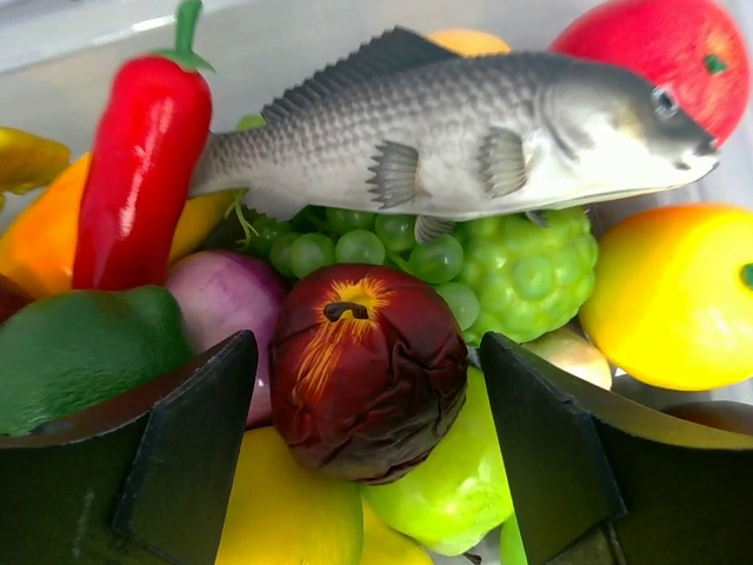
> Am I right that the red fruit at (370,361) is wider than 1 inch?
Yes
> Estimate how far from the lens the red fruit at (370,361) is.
4.7 inches
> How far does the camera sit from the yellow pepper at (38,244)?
6.9 inches
